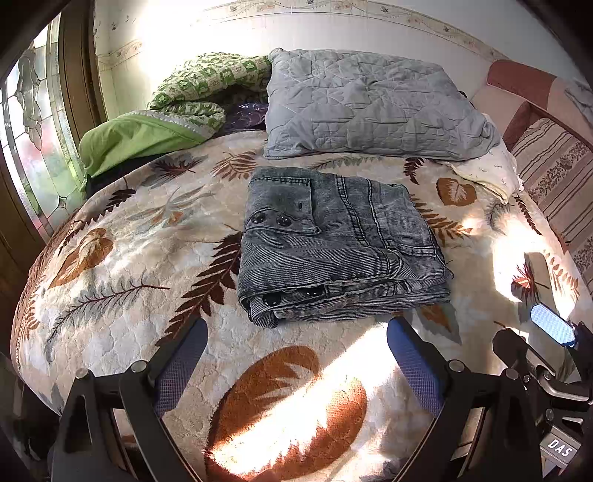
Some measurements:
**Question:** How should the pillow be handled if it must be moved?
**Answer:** Grasp it firmly by an edge or corner and lift it clear of the neighbouring fabric.

**Question:** Measure the straight-line distance from the spot at <263, 406> to the leaf-patterned blanket @ <130, 260>. No need to be exact.
**Answer:** The vector from the spot at <263, 406> to the leaf-patterned blanket @ <130, 260> has a length of 26 centimetres.

**Question:** Depth of the leaf-patterned blanket @ <130, 260> from the viewer? No need to be exact.
**Answer:** The scene depth at the leaf-patterned blanket @ <130, 260> is 26 centimetres.

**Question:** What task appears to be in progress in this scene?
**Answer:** Folding clothes

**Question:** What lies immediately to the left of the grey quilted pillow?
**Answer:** A heap of green patterned fabric lies to the left of the grey quilted pillow.

